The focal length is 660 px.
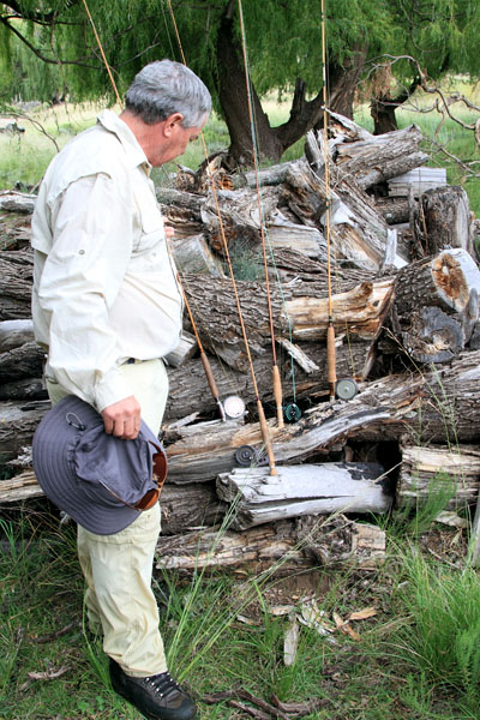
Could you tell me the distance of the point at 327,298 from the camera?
406 centimetres

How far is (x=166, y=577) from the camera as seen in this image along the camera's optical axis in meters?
3.18

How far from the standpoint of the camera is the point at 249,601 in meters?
3.02

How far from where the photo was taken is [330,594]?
10.5 ft

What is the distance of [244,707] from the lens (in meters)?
2.67

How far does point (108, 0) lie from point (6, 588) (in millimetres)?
6217

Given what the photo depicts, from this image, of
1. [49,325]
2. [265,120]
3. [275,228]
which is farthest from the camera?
[265,120]

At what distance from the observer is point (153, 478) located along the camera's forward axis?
243 cm

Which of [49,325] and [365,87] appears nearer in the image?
[49,325]

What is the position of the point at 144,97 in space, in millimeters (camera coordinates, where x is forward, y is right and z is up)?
(2354, -339, 932)

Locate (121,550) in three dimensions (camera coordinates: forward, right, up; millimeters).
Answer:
(2520, -450, -724)

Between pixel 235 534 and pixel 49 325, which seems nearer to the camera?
pixel 49 325

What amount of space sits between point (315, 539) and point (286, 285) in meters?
1.66

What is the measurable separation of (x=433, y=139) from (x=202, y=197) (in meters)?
3.37

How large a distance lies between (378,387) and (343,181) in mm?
2877

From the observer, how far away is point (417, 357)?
398 centimetres

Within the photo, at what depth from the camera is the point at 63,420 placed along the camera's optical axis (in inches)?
90.0

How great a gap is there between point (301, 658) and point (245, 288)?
2.20 meters

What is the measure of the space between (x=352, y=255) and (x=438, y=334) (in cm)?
171

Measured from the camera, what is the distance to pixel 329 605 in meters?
3.18

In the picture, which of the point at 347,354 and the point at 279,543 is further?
the point at 347,354

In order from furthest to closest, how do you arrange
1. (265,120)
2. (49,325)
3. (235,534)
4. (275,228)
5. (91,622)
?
(265,120) > (275,228) > (235,534) > (91,622) > (49,325)

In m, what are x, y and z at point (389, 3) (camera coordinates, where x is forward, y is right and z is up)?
(9.49, 2.14, 5.12)
